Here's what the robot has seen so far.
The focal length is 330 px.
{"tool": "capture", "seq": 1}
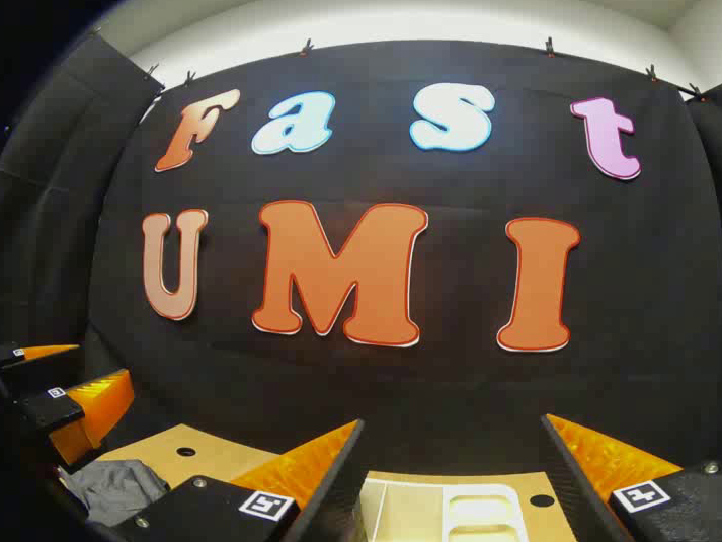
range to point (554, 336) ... 0.550 metres
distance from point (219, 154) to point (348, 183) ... 0.409 metres
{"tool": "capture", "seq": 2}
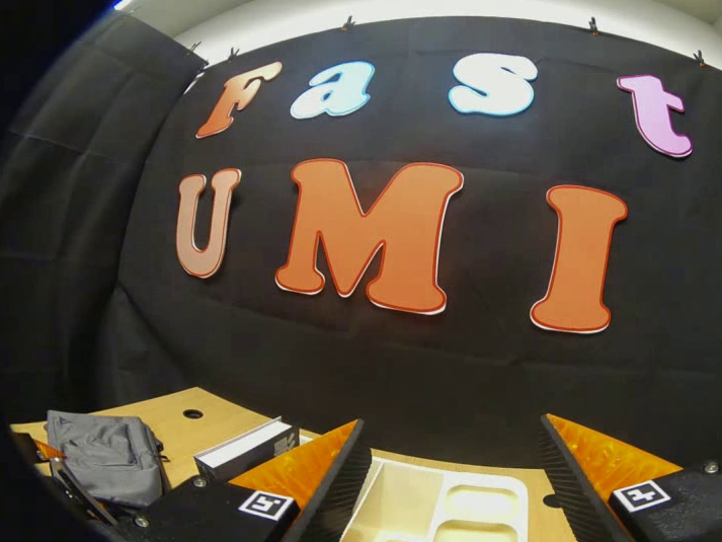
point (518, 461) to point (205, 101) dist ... 1.470 metres
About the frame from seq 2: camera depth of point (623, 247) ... 0.442 metres
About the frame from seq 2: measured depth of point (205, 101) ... 0.885 metres
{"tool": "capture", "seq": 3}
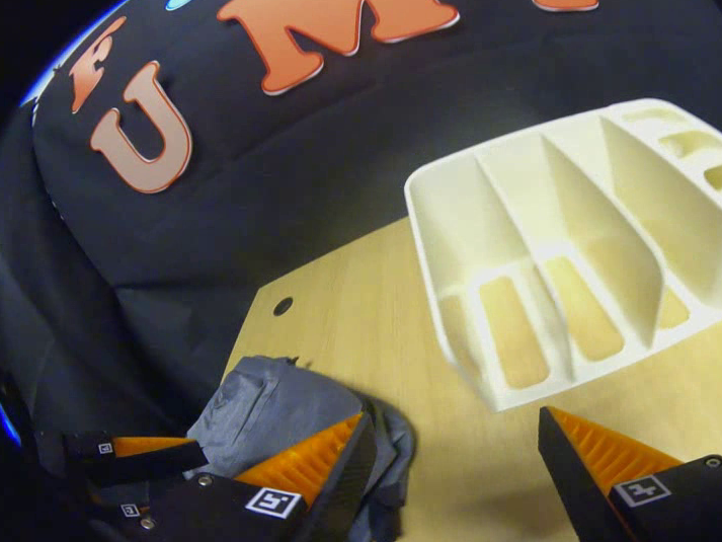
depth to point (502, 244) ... 0.389 metres
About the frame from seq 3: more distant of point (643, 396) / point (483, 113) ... point (483, 113)
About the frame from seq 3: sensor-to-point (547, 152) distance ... 0.298 metres
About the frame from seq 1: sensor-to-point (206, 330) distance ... 0.736 metres
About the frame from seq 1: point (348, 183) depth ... 0.662 metres
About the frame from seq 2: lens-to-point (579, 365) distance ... 0.471 metres
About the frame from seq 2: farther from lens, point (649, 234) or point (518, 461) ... point (518, 461)
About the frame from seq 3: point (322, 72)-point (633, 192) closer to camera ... point (633, 192)
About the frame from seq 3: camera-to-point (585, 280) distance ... 0.312 metres
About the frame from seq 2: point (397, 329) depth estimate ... 0.601 metres
